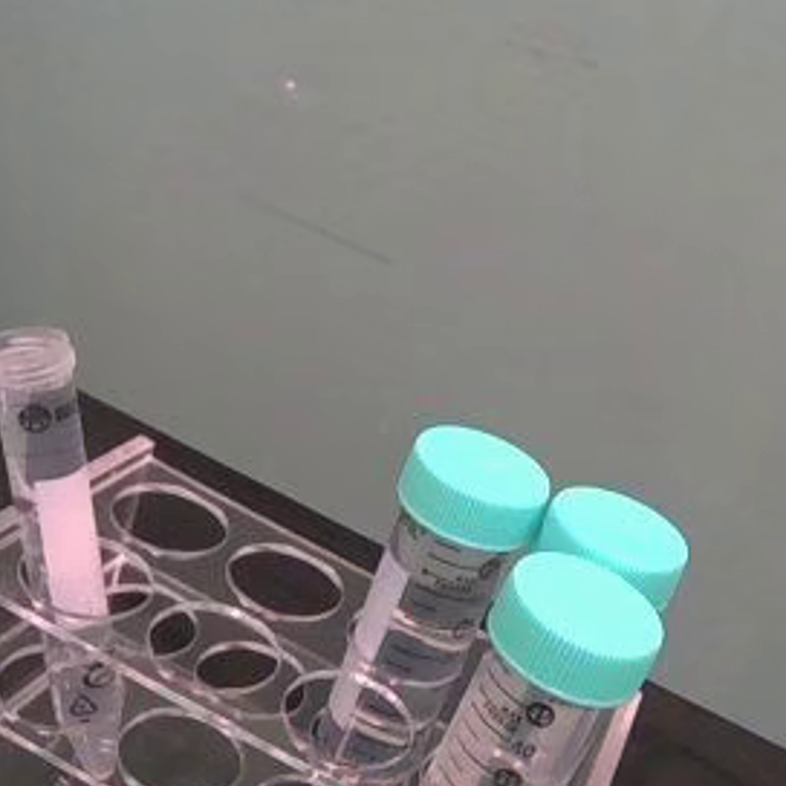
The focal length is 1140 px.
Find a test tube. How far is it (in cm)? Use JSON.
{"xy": [47, 507], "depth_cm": 24.6}
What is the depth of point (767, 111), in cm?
68.0
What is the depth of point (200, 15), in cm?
76.2
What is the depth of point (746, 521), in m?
0.782
